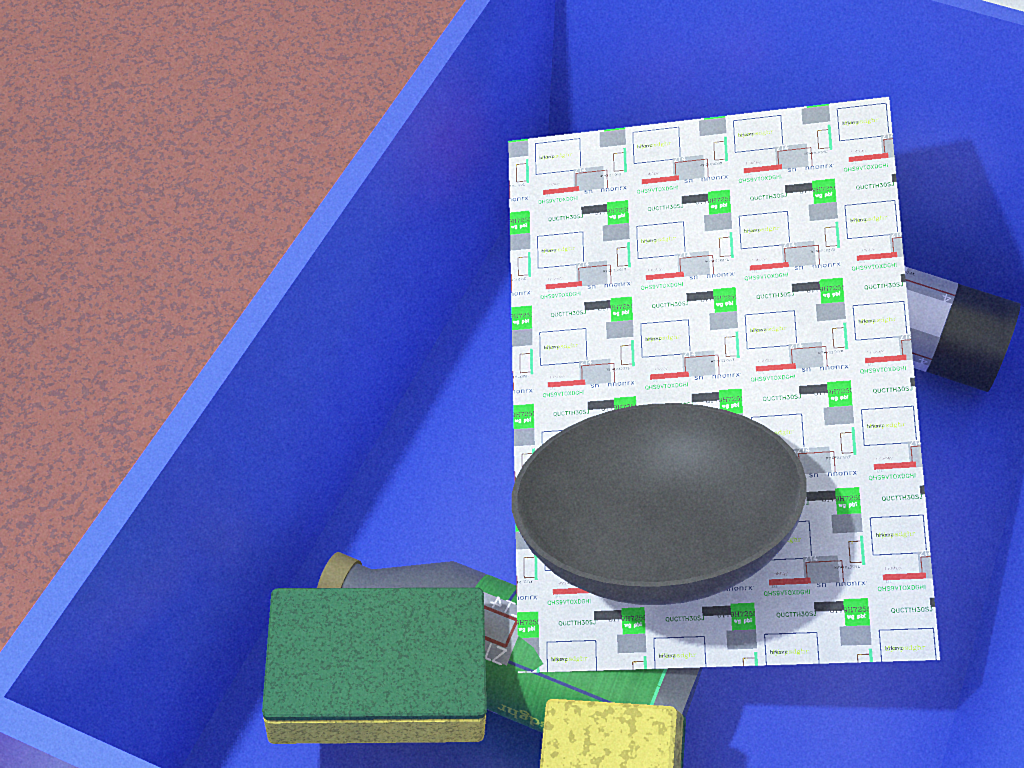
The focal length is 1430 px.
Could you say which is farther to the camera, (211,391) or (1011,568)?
(1011,568)

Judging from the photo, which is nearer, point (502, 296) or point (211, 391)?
point (211, 391)

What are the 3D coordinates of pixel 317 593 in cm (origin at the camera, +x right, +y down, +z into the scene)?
(-9.7, 10.5, 71.8)

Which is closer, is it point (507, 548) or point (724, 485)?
point (724, 485)

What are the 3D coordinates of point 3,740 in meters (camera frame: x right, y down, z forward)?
(-0.199, 0.139, 0.560)

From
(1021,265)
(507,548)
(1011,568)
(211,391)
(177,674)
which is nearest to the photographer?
(211,391)

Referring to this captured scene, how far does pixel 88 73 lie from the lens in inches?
83.09

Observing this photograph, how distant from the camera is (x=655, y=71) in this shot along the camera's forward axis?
3.122 ft

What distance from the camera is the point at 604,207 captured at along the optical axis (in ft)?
2.599

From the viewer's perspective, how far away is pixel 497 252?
3.265 ft

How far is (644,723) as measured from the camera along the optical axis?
69.5 cm

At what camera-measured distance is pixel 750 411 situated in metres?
0.746

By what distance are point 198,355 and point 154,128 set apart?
0.425 metres

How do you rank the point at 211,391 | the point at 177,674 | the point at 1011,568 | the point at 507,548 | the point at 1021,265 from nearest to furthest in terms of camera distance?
1. the point at 211,391
2. the point at 177,674
3. the point at 1011,568
4. the point at 507,548
5. the point at 1021,265

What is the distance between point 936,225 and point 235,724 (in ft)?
1.800

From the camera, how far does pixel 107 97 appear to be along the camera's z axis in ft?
6.826

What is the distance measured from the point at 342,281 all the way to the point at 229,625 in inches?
7.61

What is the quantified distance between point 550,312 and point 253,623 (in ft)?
0.786

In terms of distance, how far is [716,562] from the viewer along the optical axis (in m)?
0.692

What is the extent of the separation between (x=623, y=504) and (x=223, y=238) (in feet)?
4.230

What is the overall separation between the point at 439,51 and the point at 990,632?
1.432ft

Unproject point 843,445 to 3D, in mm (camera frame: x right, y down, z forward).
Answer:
(169, 31, 730)

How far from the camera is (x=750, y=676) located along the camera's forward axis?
0.807 metres
